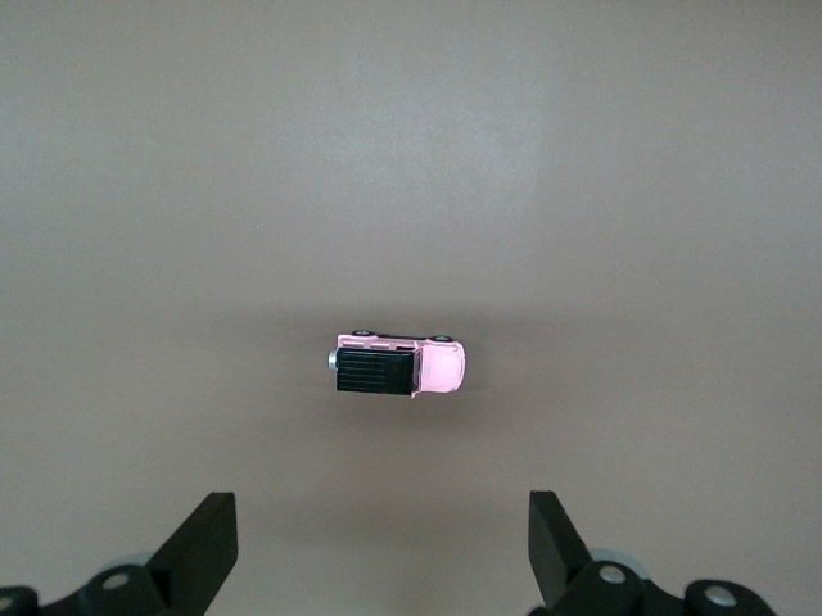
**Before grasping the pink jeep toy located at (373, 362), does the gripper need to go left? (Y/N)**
Y

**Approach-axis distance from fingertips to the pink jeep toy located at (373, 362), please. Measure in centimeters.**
About 29.0 cm, forward only.

